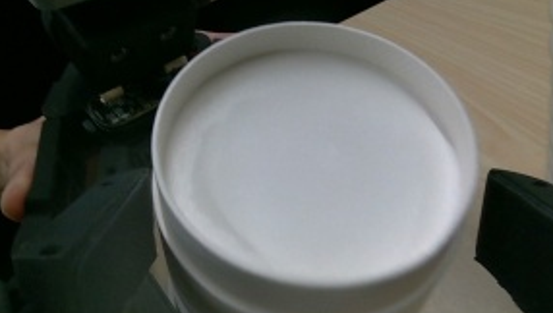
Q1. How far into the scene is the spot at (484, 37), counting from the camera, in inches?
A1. 14.4 inches

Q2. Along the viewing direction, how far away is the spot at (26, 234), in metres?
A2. 0.124 metres

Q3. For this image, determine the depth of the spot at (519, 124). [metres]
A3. 0.271 metres

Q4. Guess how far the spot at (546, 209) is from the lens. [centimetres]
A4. 7.3 centimetres

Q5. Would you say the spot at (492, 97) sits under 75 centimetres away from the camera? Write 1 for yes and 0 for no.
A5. 1

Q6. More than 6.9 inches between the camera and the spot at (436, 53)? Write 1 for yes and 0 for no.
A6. 1

